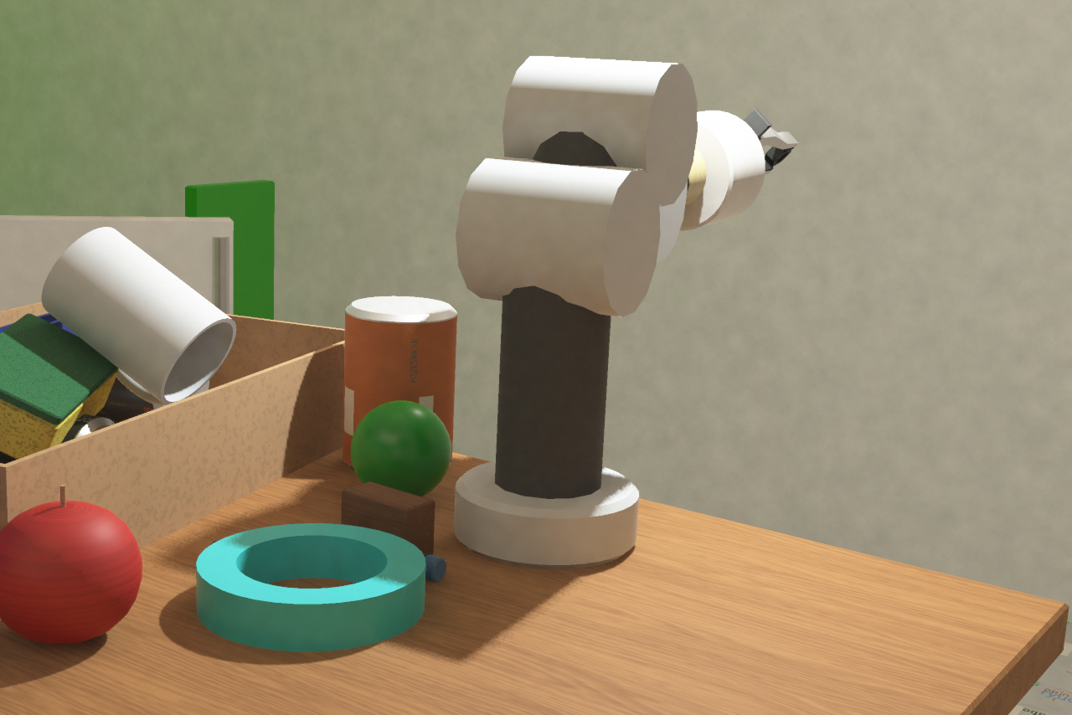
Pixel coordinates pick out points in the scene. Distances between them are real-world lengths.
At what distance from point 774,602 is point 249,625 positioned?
0.908ft

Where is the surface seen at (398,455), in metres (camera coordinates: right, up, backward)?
(-0.083, -0.059, -0.880)

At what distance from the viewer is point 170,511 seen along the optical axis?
0.83 meters

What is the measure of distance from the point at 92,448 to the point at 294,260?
10.552 feet

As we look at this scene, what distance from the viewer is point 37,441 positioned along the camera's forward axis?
0.82 meters

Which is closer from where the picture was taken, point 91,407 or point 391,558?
point 391,558

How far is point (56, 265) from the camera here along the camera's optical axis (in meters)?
0.87

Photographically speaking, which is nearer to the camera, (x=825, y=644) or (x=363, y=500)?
(x=825, y=644)

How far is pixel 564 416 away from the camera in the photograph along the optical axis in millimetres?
810

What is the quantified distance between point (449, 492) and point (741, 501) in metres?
2.56

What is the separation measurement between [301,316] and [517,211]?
3229mm

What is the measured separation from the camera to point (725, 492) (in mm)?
3436

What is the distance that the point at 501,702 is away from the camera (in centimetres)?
64.6

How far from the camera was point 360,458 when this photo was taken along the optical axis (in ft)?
2.92

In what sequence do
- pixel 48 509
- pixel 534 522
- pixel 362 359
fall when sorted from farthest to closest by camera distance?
pixel 362 359, pixel 534 522, pixel 48 509

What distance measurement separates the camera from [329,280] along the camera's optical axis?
388.8 centimetres

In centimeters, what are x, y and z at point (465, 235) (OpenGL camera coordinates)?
(-3.9, 6.7, -79.9)

